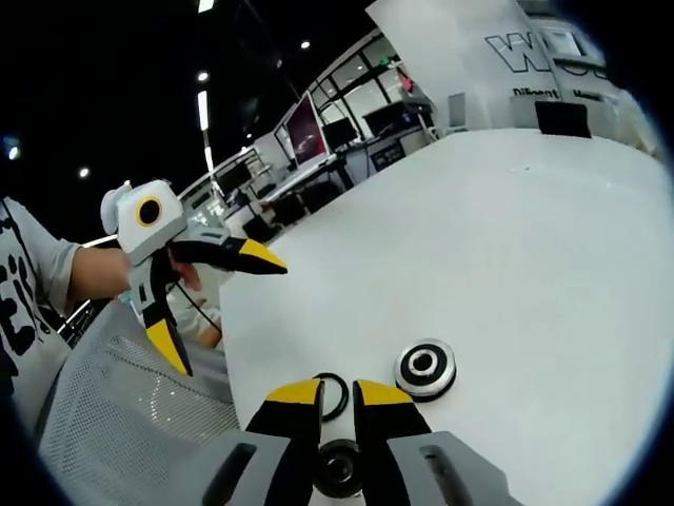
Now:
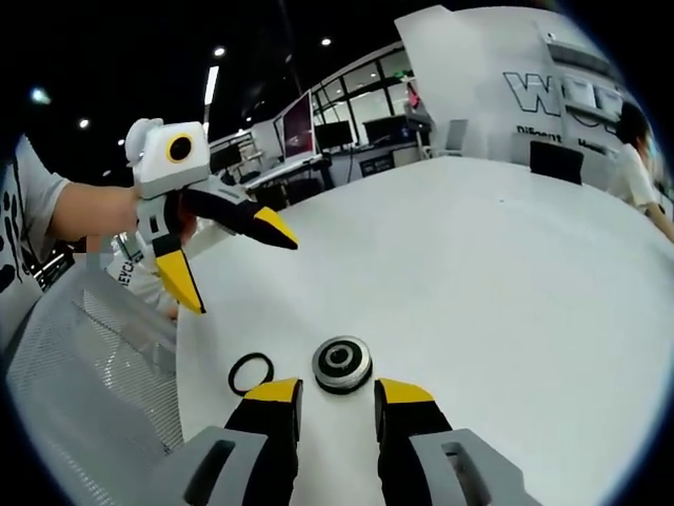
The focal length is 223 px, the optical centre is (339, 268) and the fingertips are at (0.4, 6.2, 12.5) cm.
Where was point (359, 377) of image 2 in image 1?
[445, 382]
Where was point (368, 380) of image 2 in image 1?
[452, 384]
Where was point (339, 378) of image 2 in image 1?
[425, 387]
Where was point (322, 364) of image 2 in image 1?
[405, 372]
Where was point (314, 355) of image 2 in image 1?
[394, 364]
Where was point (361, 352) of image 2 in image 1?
[446, 356]
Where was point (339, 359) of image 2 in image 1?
[423, 366]
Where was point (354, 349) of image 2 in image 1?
[438, 353]
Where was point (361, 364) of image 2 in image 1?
[447, 368]
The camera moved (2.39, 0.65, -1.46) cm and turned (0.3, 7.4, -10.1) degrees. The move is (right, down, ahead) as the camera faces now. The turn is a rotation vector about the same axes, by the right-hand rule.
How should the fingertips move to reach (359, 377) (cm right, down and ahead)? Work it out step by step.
Match in image 1: (445, 382)
Lens distortion: too large to triangulate
Estimated depth ≈ 13.2 cm
Right of the camera ≈ 1.3 cm
Down from the camera ≈ 7.0 cm
Offset = (right, down, depth) − fingertips = (1.3, 7.0, 13.2) − (0.4, 6.2, 12.5) = (0.9, 0.8, 0.7) cm
If I closed now, would that point be between the fingertips? maybe
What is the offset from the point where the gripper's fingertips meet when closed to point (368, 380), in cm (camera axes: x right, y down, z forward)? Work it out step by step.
Match in image 1: (452, 384)
Lens distortion: too large to triangulate
Estimated depth ≈ 14.2 cm
Right of the camera ≈ 2.0 cm
Down from the camera ≈ 7.8 cm
Offset = (right, down, depth) − fingertips = (2.0, 7.8, 14.2) − (0.4, 6.2, 12.5) = (1.6, 1.6, 1.7) cm
If I closed now, would that point be between the fingertips? no
